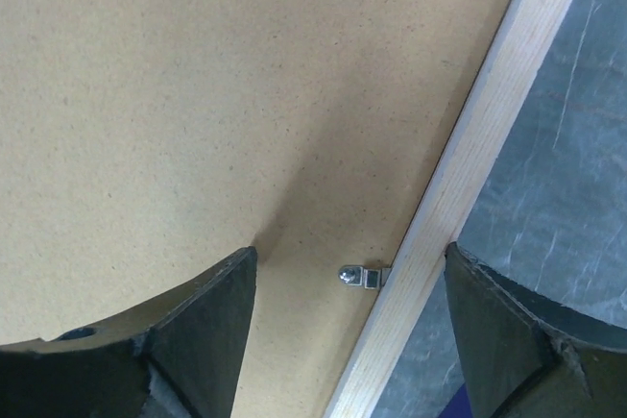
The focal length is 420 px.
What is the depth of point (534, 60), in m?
0.148
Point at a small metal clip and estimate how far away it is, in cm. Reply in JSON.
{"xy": [363, 277], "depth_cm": 16.7}
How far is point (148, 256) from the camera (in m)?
0.164
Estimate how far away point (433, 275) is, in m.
0.163
